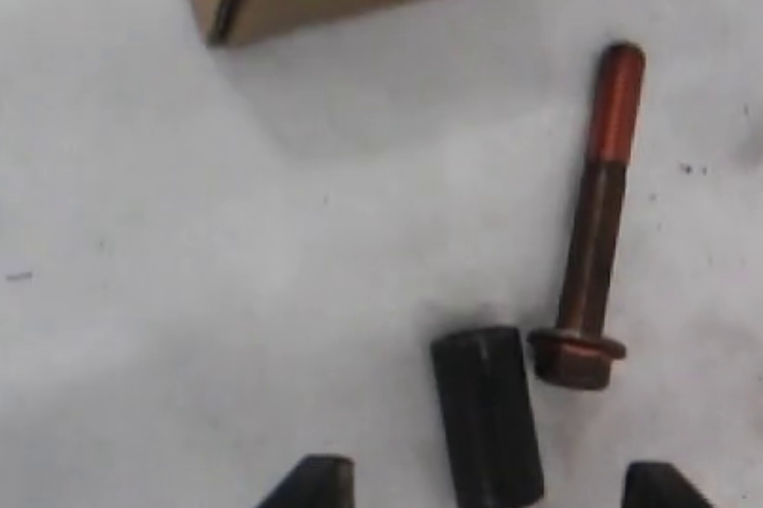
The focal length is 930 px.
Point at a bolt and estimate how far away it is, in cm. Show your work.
Pixel: (576, 355)
Endpoints: (575, 387), (593, 102)
Size in the image = sqrt((593 - 575)^2 + (387 - 102)^2) = 286 px
Real size: about 6.0 cm
Distance from the camera = focal length * real size / size in the image = 930 * 6.0 / 286 = 19.5 cm
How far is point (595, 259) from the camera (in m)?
0.189
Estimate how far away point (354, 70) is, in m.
0.181
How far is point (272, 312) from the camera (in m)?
0.173
